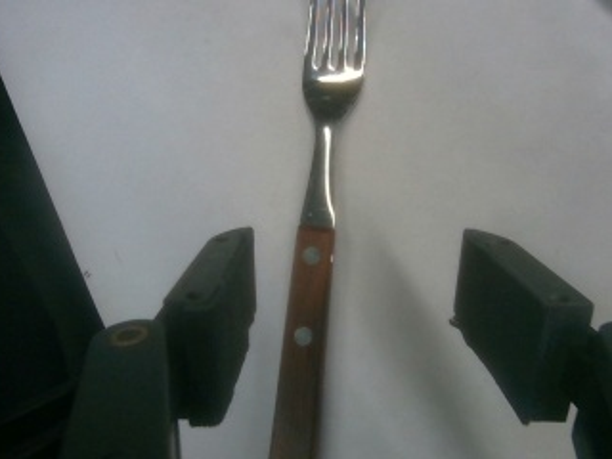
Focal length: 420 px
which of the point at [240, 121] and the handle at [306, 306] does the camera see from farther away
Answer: point at [240, 121]
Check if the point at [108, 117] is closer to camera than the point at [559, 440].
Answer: No
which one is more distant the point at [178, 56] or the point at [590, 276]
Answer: point at [178, 56]
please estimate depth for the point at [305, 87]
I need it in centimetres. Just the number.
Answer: 16.1
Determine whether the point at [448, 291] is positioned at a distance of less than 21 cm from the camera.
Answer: Yes
